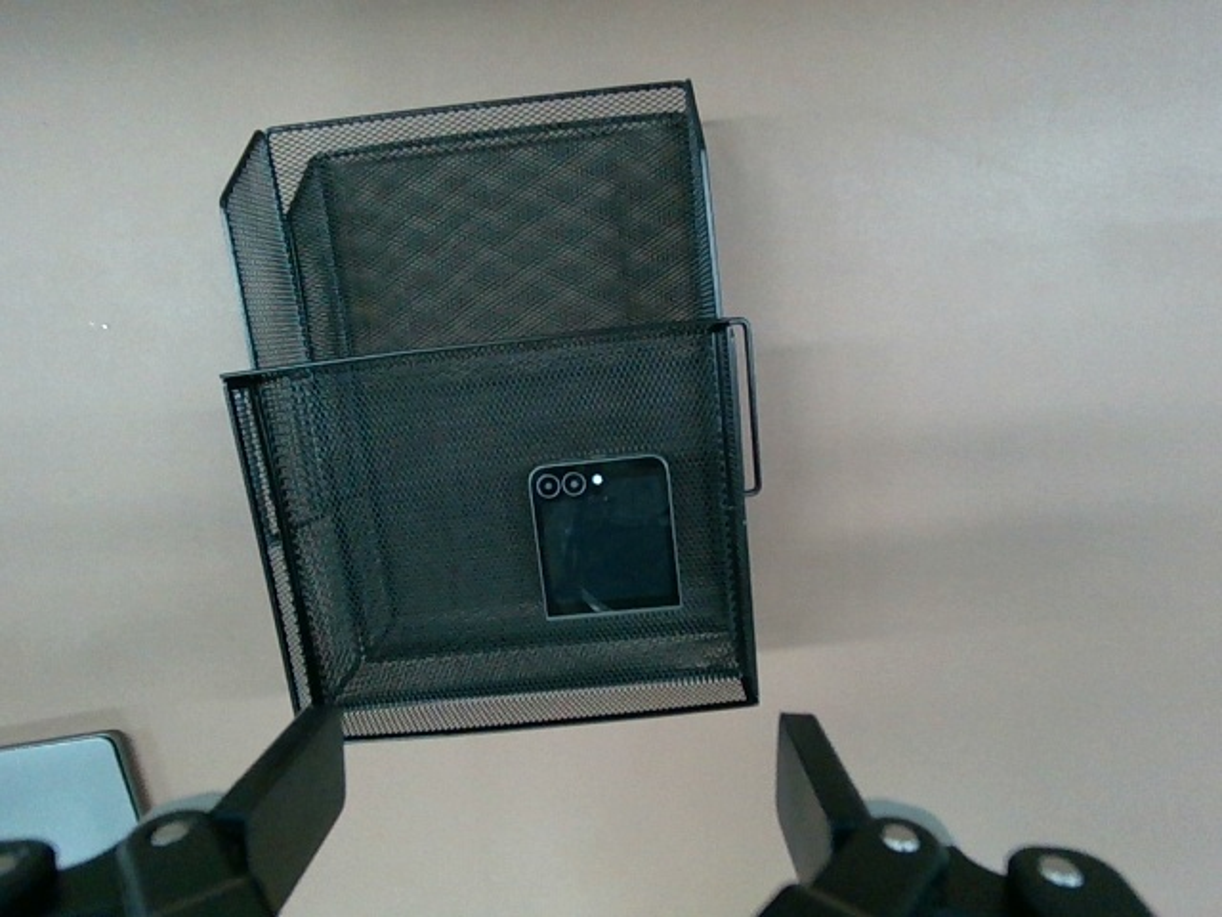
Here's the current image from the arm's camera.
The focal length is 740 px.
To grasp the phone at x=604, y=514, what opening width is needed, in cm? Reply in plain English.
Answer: The phone at x=604, y=514 is approximately 7.0cm in width.
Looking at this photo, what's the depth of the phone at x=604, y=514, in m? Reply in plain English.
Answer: The phone at x=604, y=514 is at a depth of 0.380m.
